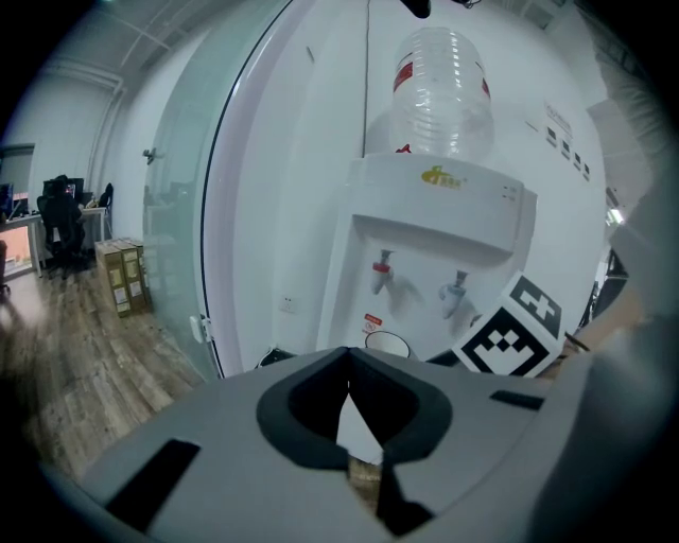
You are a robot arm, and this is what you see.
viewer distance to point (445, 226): 191 mm
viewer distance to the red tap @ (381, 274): 226 mm
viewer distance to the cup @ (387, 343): 280 mm
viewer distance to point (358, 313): 310 mm
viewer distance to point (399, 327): 276 mm
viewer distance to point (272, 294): 630 mm
